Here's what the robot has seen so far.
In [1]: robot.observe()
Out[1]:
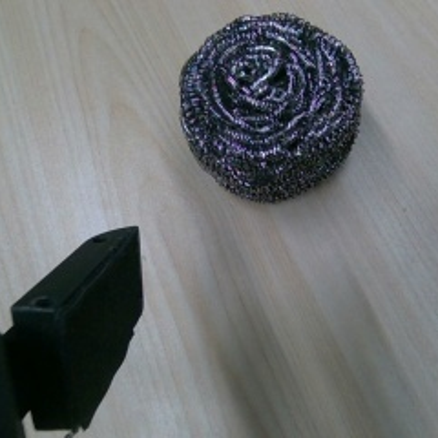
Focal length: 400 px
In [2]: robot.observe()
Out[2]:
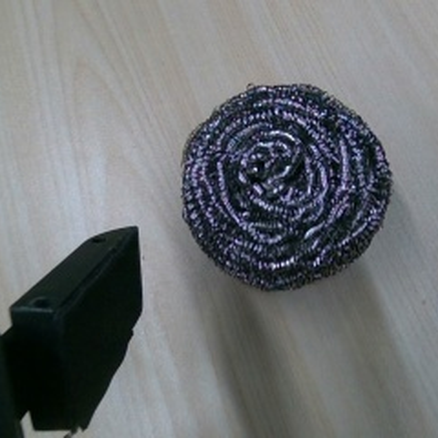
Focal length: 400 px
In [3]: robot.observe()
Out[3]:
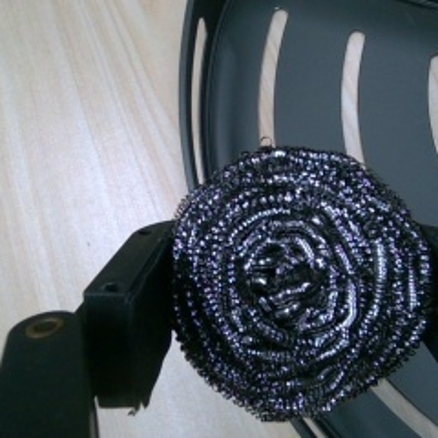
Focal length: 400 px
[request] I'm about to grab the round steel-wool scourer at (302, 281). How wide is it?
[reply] ~2 in
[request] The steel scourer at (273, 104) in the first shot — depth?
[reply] ~4 in
